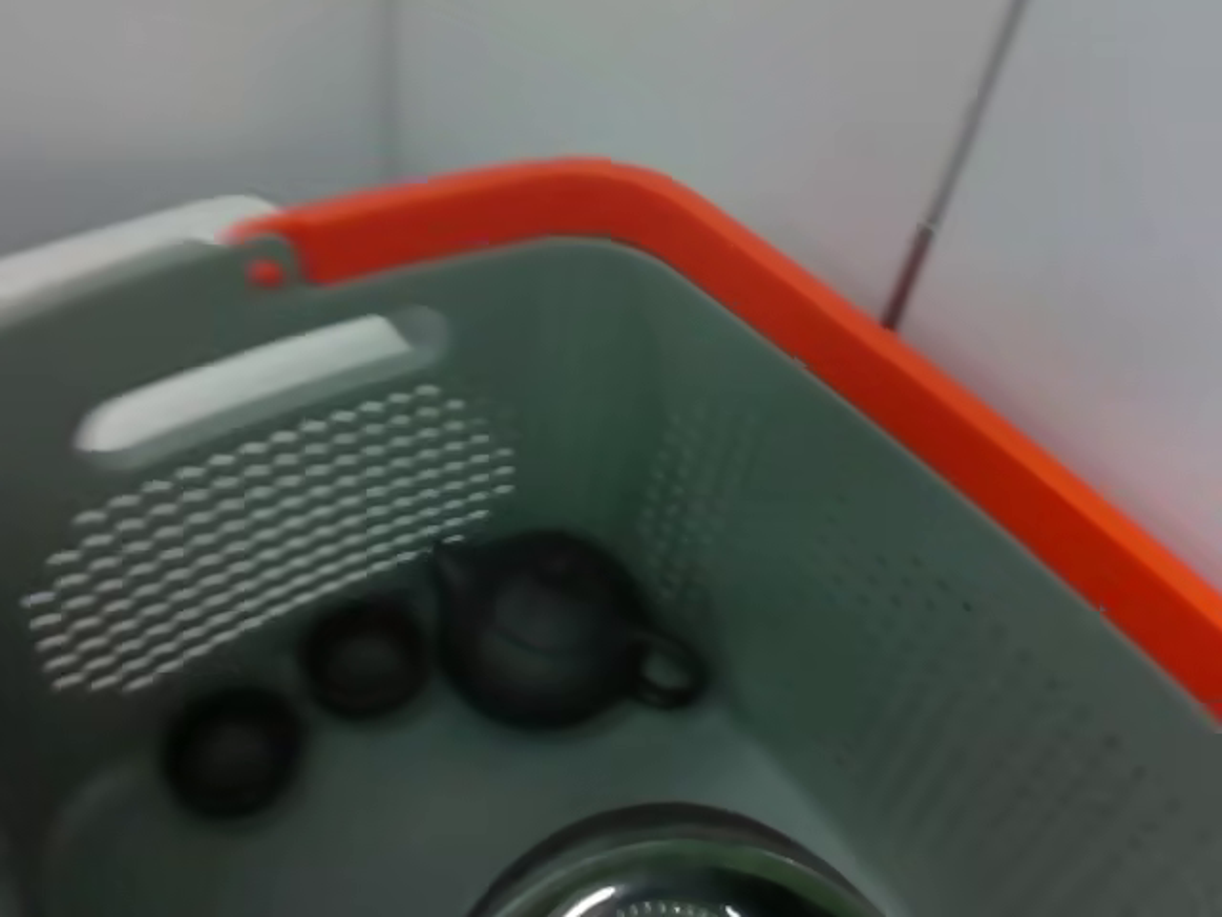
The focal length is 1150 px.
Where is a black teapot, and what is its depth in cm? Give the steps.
Pixel: (548, 639)
Edge pixels: (439, 645), (645, 615)
Size in the image = sqrt((645 - 439)^2 + (645 - 615)^2) = 208 px
Actual size: about 7.7 cm
Depth = focal length * actual size / size in the image = 1150 * 7.7 / 208 = 42.6 cm
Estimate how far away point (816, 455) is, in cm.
35.5
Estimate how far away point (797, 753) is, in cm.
42.1
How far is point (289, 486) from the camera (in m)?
0.380
